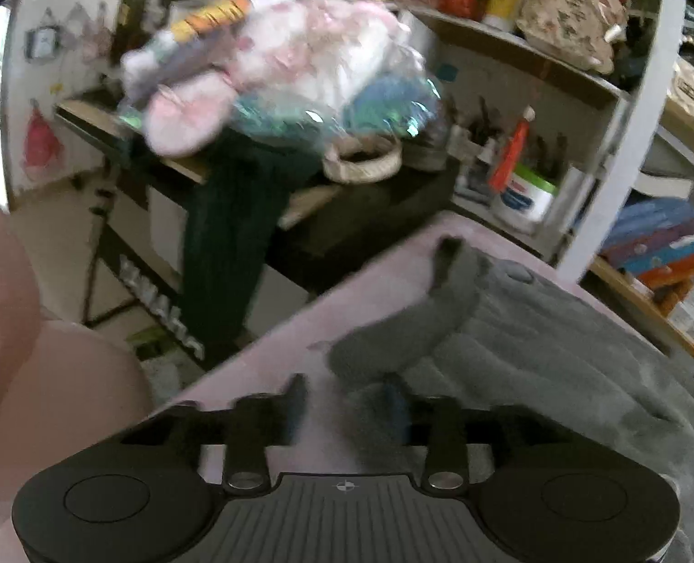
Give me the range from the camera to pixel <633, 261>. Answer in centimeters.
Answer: Estimated at 41cm.
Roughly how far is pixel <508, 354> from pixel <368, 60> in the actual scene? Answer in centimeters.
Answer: 29cm or so.
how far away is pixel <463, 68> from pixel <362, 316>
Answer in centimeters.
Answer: That's roughly 69cm.
